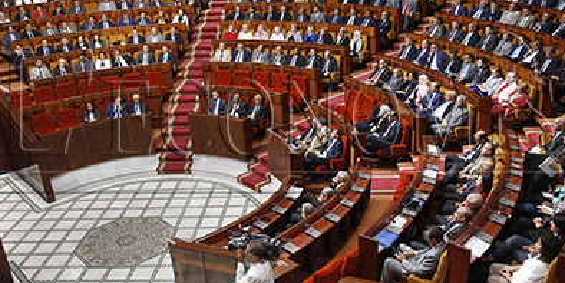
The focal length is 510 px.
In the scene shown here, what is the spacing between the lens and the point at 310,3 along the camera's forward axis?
9.72 metres

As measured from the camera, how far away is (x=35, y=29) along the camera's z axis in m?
9.57

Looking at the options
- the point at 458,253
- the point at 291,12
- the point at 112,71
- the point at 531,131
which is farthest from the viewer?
the point at 291,12

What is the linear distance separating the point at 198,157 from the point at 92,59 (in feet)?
9.04

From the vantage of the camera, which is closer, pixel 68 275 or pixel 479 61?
pixel 68 275

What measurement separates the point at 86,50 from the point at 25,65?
938mm

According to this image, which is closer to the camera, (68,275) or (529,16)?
(68,275)

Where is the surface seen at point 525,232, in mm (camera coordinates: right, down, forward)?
(1679, 623, 3463)

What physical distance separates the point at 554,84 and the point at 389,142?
6.23ft

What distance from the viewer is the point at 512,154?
15.2 ft

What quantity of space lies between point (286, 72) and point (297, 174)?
2.38 m

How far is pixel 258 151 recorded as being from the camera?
7219mm

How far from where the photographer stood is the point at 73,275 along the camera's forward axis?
17.1 ft

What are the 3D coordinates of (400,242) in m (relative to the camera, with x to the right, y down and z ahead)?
(0.89, 0.75, 3.81)

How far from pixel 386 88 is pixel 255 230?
3066 mm

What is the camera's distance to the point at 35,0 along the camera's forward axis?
36.5ft

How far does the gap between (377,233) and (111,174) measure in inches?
185

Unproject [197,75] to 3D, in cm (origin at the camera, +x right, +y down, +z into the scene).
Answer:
(-150, -117, 916)

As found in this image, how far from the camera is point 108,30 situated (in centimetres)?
945

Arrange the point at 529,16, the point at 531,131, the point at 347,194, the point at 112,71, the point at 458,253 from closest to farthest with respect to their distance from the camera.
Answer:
1. the point at 458,253
2. the point at 347,194
3. the point at 531,131
4. the point at 529,16
5. the point at 112,71

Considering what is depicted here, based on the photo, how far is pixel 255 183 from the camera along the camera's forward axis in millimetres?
6629

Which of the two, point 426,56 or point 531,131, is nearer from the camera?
point 531,131

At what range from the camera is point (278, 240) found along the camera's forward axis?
13.2 feet
